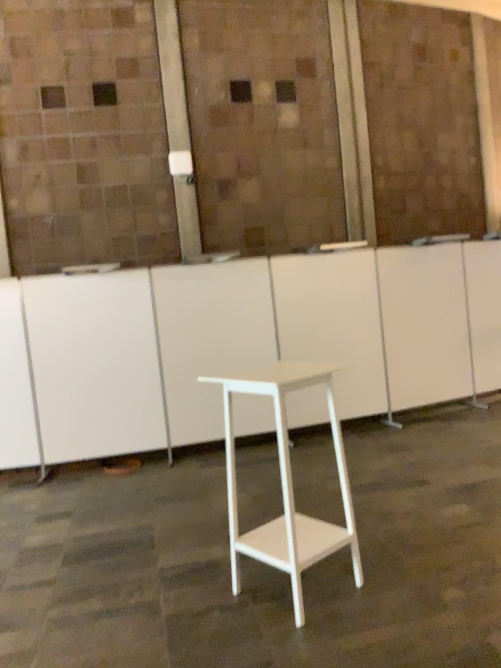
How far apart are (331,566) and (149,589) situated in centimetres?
104

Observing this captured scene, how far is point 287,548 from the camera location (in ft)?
9.37

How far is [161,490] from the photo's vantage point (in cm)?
478

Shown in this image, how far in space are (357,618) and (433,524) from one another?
45.1 inches

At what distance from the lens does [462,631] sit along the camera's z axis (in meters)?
2.50

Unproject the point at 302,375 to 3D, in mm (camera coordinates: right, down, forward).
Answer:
(277, 254, 2908)

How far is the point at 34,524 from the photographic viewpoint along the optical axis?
14.1 ft

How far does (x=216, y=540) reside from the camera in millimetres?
3711

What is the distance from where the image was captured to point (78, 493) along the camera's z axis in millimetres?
4930

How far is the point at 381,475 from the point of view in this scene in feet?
15.0

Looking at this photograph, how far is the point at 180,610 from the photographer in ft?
9.48

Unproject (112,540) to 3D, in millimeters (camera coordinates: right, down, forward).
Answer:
(-944, 1469, 3861)

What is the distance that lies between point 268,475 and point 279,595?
75.2 inches

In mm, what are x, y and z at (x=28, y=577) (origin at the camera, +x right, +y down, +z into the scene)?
(-1354, 1534, 3443)

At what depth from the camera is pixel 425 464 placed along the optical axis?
4.75 metres
